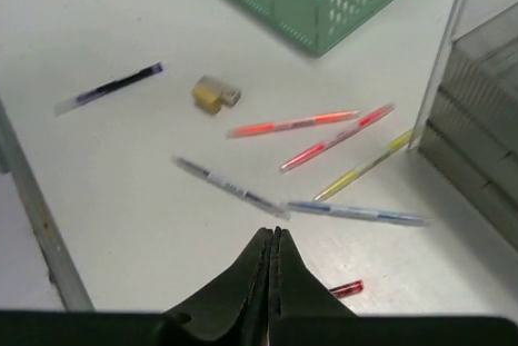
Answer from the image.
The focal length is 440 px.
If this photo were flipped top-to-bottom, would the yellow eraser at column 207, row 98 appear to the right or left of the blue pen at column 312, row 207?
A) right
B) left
B
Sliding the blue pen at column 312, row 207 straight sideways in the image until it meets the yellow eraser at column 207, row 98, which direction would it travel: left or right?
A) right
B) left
B
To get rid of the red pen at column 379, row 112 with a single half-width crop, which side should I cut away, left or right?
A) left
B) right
B
